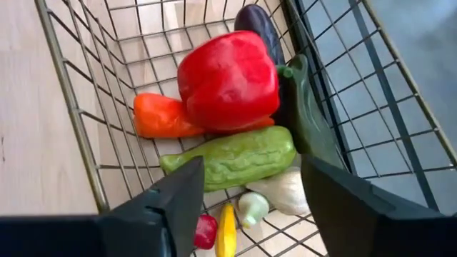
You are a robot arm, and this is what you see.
### If this photo were rotated 90 degrees clockwise, would the purple eggplant be above or below the orange carrot?
Below

### Held up as a printed transparency and seen from its reverse side, which side of the orange carrot would the purple eggplant be on, right or left?
Left

### Pulling a blind down over this picture from the top, which disappears first: the orange carrot or the green cucumber?
The orange carrot

